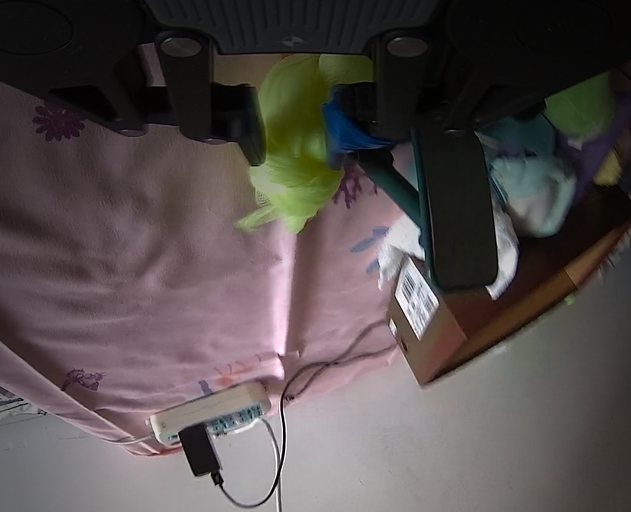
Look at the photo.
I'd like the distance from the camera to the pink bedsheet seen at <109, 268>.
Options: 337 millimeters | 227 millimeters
227 millimeters
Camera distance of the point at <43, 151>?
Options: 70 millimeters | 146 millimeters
146 millimeters
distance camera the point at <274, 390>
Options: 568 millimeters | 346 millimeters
568 millimeters
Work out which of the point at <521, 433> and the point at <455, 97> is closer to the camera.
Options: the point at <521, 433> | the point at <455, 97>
the point at <455, 97>
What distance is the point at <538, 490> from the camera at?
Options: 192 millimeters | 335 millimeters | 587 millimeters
587 millimeters
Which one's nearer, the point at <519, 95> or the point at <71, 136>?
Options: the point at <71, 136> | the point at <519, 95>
the point at <519, 95>
